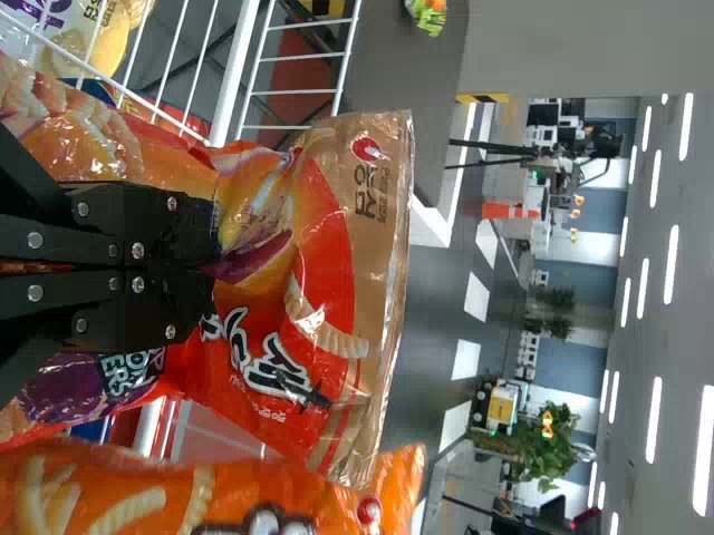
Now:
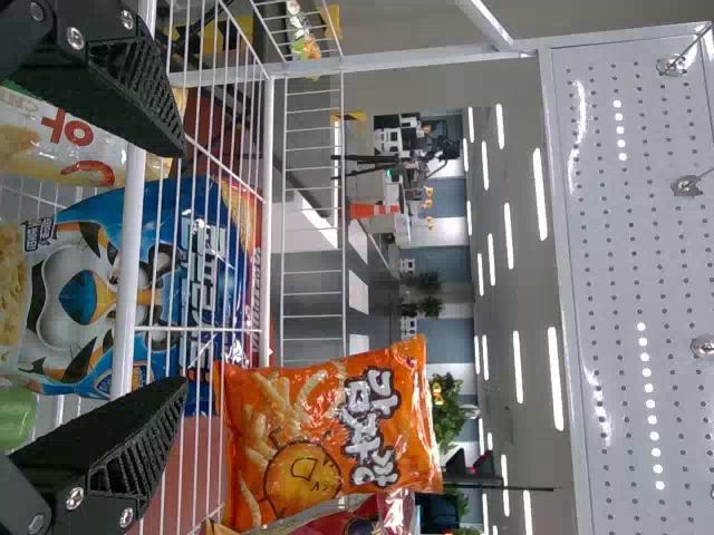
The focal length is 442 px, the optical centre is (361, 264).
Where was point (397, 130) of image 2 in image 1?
[553, 129]
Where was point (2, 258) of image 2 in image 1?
out of view
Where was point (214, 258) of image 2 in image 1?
hidden
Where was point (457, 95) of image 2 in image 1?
[631, 76]
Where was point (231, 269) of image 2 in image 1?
hidden
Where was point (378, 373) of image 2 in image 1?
[279, 527]
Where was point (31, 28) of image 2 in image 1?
out of view
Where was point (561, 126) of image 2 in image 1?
out of view
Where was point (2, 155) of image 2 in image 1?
out of view
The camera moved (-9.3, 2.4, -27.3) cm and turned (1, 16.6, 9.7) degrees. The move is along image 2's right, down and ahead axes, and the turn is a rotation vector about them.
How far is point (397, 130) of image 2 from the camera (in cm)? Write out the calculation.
Same point in image 1: (553, 129)
Lens distortion: small
With the camera's turn undone = (553, 129) rotated by (-1, -16.6, -9.7) degrees = (392, 129)
Disparity in x = 392 − 397 = -5 px, too small to triangulate
Depth ≈ 801.4 cm
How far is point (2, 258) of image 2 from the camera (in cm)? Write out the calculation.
Same point in image 1: out of view, so can't triangulate
Depth ≈ 44.4 cm
